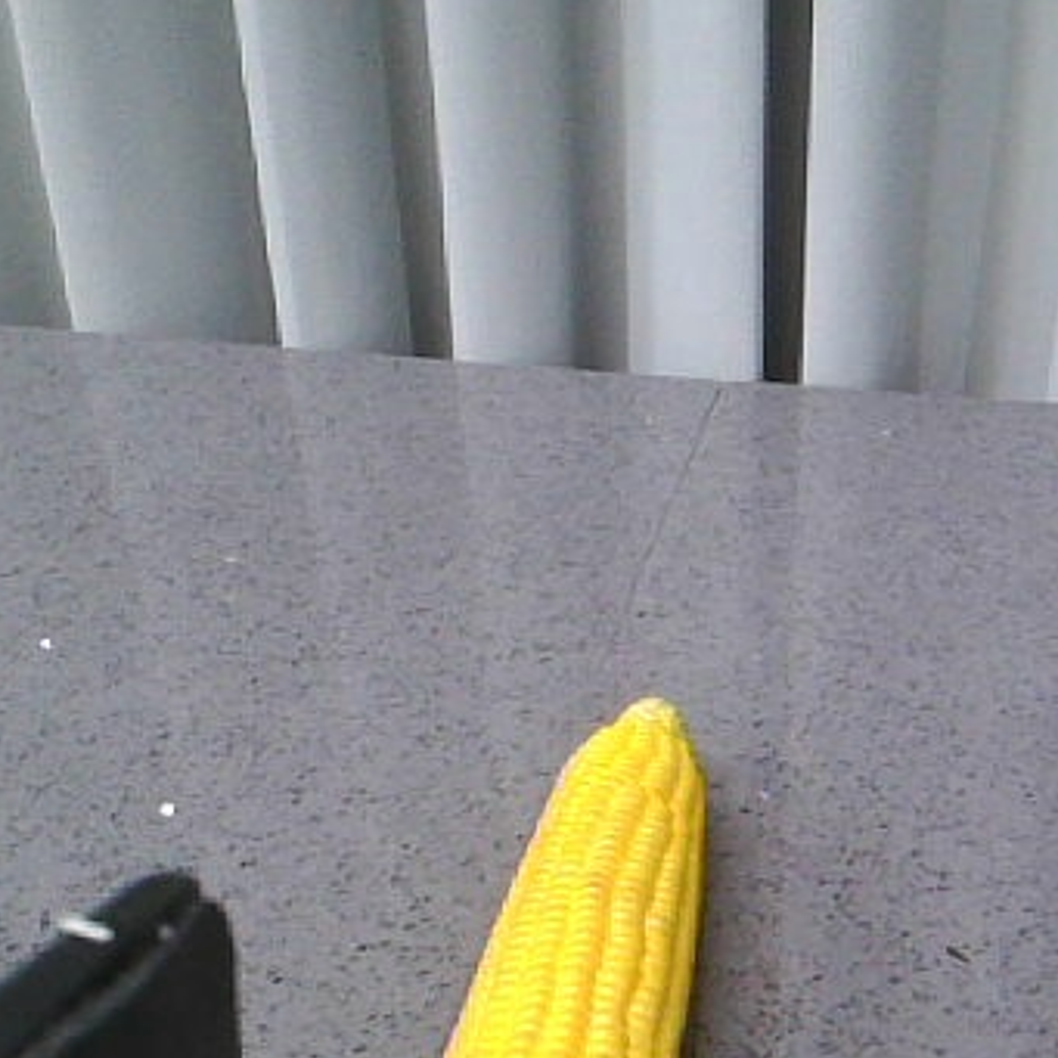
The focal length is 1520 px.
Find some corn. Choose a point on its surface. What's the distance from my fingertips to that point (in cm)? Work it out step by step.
Where the fingertips would meet: pixel (742, 972), depth ≈ 11.7 cm
Corn: pixel (575, 997), depth ≈ 32.6 cm
Forward = object depth - fingertip depth = 32.6 - 11.7 = 20.9 cm
Right of the fingertips ≈ -3.0 cm
Down from the fingertips ≈ 6.3 cm
Total distance = √(forward² + right² + down²) = √(20.9² + (-3.0)² + 6.3²) = 22.0 cm
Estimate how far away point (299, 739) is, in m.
0.483
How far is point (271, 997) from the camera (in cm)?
39.0
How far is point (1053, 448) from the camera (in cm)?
66.3
